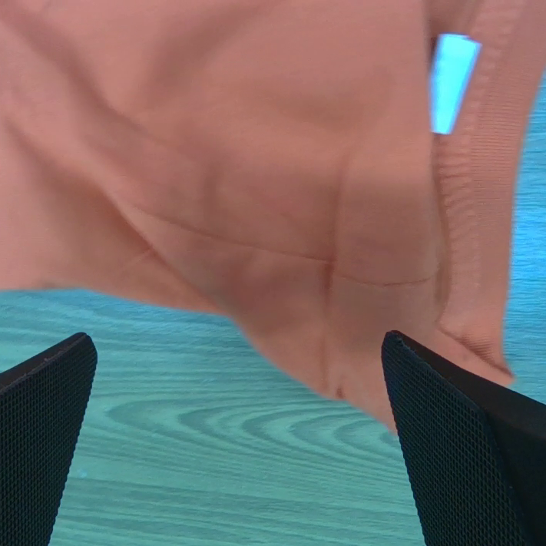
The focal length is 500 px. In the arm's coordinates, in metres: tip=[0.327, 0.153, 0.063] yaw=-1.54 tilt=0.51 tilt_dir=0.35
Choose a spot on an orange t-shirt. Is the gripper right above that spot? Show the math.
Orange t-shirt: pixel (165, 150)
Going straight down, the gripper lands at: (262, 287)
Gap right in the picture ~ -0.034 m
Gap up in the picture ~ 0.051 m
Picture right, in the arm's axes = (cos(yaw), sin(yaw)) = (cos(-1.54), sin(-1.54)) = (0.031, -1.000)
Picture up, in the arm's axes = (-sin(yaw), cos(yaw)) = (1.000, 0.031)
Move = gap right * picture right + gap up * picture up = -0.034 * (0.031, -1.000) + 0.051 * (1.000, 0.031) = (0.050, 0.036) m
New position = tip + move = (0.327, 0.153) + (0.050, 0.036) = (0.377, 0.189) m
Length of the move = sqrt(0.050**2 + 0.036**2) = 0.062 m
Lined up (within 0.02 m)? 0.062 >= 0.02, so no
